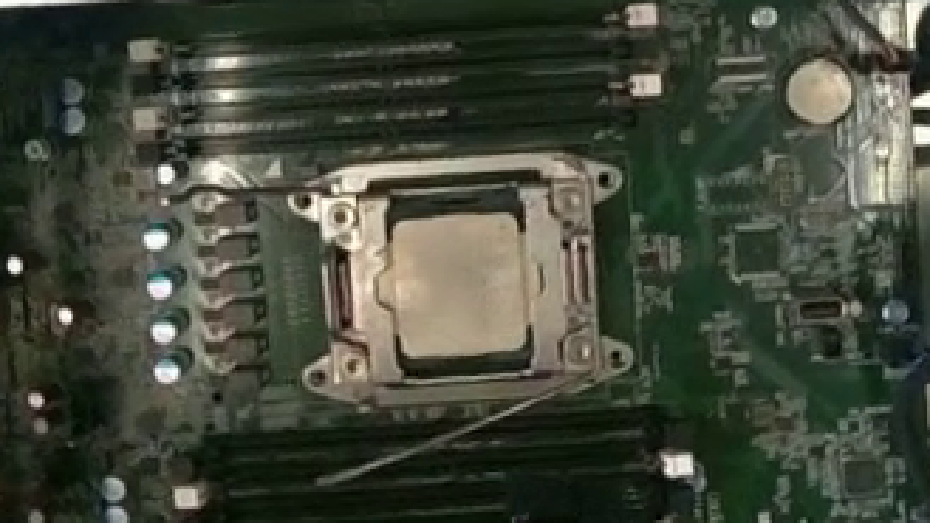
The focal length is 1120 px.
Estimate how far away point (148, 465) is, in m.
0.354
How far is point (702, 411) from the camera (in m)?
0.355
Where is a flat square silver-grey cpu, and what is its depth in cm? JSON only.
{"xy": [462, 272], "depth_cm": 34.5}
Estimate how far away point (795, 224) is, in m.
0.352
